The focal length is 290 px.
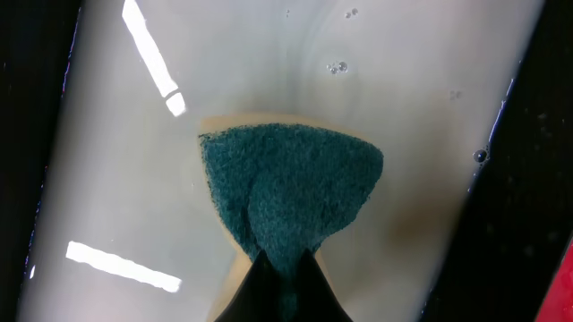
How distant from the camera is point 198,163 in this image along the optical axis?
0.119 meters

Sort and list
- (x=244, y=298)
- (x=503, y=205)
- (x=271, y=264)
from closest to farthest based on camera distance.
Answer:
(x=244, y=298)
(x=271, y=264)
(x=503, y=205)

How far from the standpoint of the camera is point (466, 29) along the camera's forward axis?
117mm

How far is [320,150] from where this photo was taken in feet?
0.331

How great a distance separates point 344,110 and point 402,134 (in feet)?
0.088

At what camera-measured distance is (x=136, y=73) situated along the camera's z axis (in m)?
0.113

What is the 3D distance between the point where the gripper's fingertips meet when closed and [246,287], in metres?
0.028

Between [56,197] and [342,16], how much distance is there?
0.445 ft

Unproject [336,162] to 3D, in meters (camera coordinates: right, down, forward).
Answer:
(0.017, 0.000, 0.102)

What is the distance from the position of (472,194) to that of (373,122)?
0.053 m

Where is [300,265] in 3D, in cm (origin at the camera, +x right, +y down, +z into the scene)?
(0.4, 3.0, 8.3)

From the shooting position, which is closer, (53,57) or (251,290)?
(251,290)

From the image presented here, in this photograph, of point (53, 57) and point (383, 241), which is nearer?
point (53, 57)

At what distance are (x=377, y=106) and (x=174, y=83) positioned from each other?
0.082 metres

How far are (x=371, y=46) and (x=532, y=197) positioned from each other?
8.0cm

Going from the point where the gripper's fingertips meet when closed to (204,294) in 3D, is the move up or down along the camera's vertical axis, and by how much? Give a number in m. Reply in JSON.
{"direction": "down", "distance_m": 0.025}

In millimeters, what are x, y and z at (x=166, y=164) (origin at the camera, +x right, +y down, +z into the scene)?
(-49, 1, 118)

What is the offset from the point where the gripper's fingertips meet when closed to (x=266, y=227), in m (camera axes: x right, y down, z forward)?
(-0.006, -0.012, 0.001)

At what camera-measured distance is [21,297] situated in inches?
4.73

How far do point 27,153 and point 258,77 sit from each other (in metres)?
0.088

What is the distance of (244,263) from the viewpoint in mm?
126

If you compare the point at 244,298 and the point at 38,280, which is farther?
the point at 38,280

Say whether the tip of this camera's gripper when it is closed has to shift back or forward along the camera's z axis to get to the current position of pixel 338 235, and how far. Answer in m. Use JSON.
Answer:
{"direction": "forward", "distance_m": 0.031}

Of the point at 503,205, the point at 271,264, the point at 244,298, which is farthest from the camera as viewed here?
the point at 503,205

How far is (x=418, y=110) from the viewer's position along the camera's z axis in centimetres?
12.1

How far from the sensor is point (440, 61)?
0.119 m

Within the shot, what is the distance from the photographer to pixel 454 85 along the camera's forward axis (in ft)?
0.394
